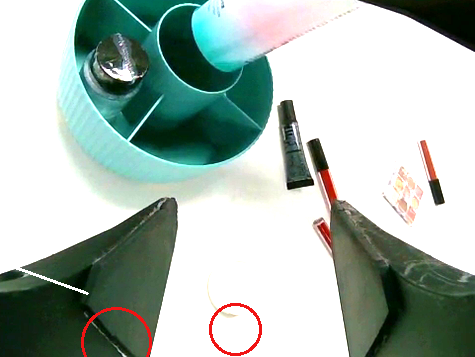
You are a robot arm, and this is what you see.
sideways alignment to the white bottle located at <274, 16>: Right by 9 mm
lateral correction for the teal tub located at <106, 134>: Left by 94 mm
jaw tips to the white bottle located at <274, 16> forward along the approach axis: 109 mm
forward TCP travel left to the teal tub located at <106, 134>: 82 mm
